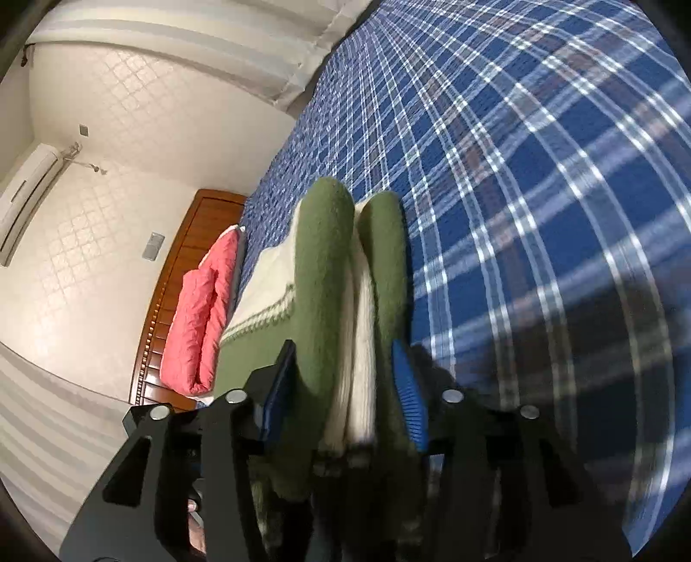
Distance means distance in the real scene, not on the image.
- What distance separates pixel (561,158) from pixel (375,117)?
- approximately 0.246m
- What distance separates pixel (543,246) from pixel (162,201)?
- approximately 1.761m
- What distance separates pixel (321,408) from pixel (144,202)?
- approximately 1.731m
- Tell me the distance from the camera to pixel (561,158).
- approximately 0.080m
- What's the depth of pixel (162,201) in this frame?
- approximately 1.297m
